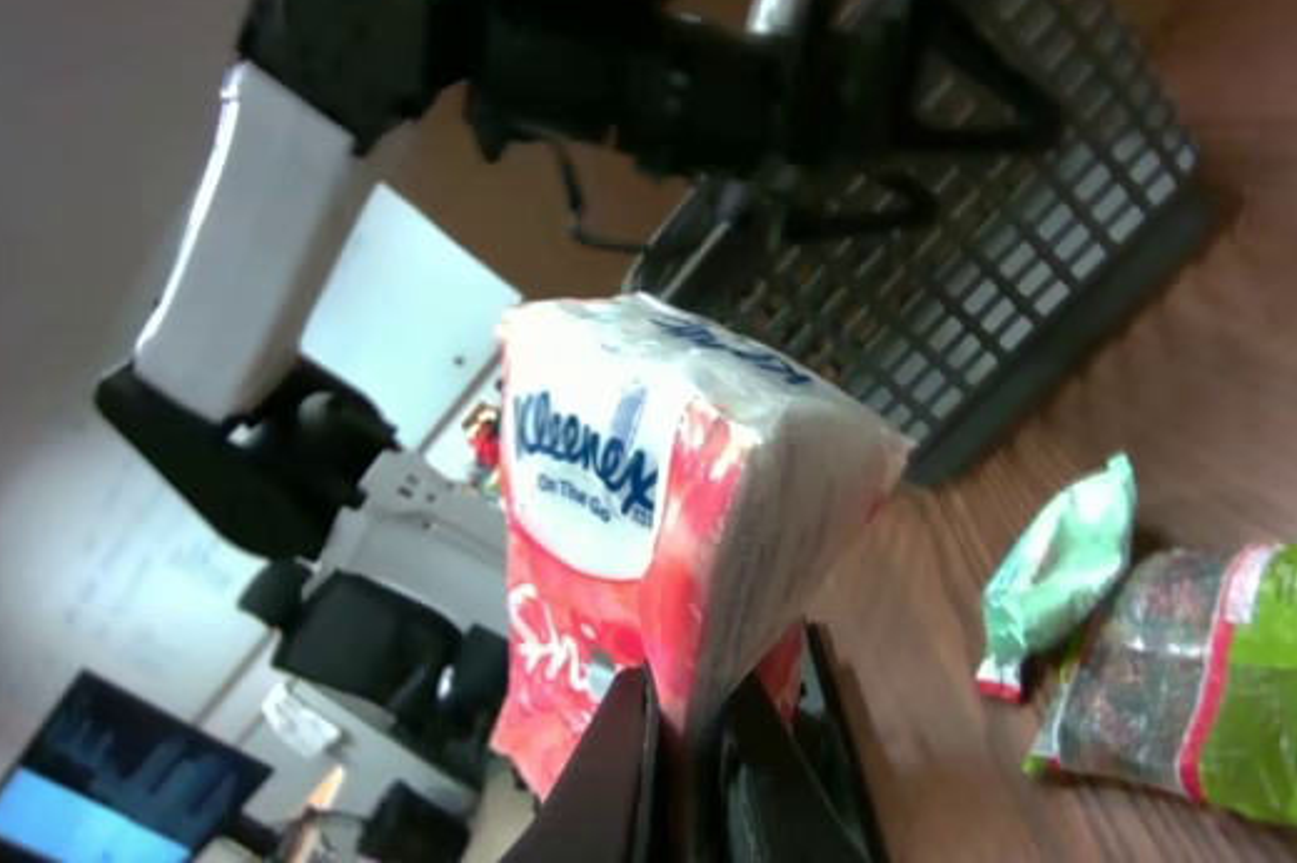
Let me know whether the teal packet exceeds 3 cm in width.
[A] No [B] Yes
B

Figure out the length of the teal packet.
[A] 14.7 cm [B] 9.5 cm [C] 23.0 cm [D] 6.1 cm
A

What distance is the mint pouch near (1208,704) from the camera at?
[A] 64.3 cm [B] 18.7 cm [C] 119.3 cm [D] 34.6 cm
D

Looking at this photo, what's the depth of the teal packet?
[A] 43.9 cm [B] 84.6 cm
A

